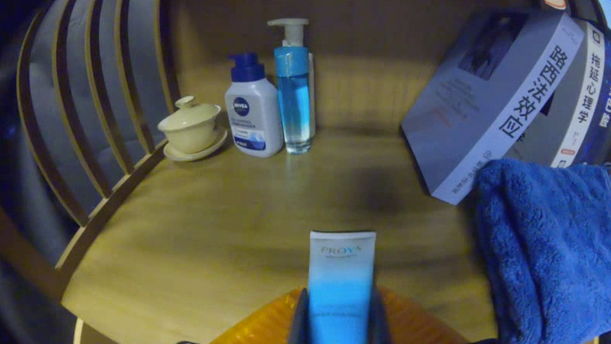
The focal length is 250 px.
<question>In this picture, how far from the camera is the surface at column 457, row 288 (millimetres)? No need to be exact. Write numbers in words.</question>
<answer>One hundred thirty-eight millimetres.</answer>
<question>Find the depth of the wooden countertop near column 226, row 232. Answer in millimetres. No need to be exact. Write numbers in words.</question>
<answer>Two hundred six millimetres.</answer>
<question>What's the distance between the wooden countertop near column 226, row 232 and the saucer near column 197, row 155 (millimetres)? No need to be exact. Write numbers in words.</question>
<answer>One hundred forty-three millimetres.</answer>
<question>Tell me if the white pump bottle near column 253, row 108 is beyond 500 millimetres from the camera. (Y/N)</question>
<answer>N.</answer>
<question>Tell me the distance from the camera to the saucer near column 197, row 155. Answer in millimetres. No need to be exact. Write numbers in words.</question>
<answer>Three hundred one millimetres.</answer>
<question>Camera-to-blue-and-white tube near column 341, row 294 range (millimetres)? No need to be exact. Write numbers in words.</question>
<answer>One hundred twenty-three millimetres.</answer>
